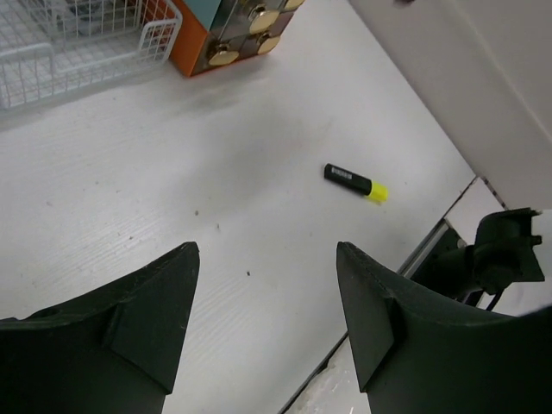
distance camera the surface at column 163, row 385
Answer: The camera is separated from the surface at column 163, row 385 by 10.5 cm.
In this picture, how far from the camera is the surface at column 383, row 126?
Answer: The photo places the surface at column 383, row 126 at a depth of 59.3 cm.
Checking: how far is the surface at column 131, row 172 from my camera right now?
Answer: Along the camera's viewing axis, the surface at column 131, row 172 is 33.9 cm out.
